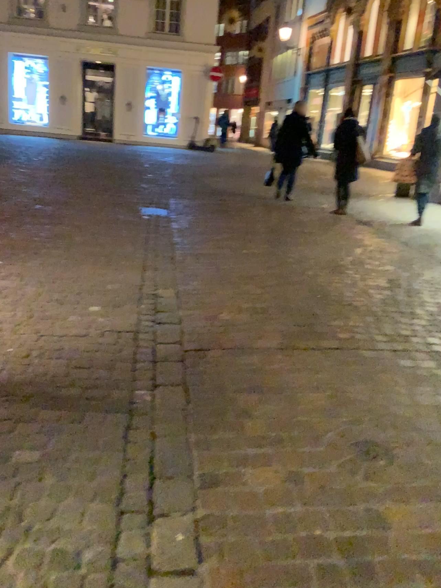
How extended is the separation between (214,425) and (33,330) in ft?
4.39

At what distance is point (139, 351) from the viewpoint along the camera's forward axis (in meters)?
3.04

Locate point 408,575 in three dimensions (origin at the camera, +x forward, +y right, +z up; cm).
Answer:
(167, 56, -85)

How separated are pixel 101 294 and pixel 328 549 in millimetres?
2547

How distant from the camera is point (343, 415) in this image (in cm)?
254

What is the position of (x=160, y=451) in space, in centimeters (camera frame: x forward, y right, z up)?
(217, -24, -62)

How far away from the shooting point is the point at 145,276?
4.37 m

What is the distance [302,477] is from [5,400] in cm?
131

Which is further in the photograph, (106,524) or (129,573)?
(106,524)

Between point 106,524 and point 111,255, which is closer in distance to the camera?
point 106,524

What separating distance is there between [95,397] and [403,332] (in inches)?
84.7

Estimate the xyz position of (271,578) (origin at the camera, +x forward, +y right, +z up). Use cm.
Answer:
(162, 15, -83)

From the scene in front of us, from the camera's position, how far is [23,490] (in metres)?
1.87

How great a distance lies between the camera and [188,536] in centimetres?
176

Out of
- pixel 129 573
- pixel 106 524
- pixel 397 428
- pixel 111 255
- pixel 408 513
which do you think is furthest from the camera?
pixel 111 255

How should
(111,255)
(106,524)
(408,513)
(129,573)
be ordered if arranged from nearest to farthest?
(129,573) < (106,524) < (408,513) < (111,255)

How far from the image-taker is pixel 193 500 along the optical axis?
1.92 m

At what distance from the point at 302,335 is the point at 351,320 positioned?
0.54 metres

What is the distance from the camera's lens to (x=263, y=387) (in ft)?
9.00

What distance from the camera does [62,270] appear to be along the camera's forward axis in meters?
4.24

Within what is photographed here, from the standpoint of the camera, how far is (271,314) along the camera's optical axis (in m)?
3.74

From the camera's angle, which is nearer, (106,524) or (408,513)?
(106,524)

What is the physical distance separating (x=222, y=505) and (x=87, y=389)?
37.8 inches
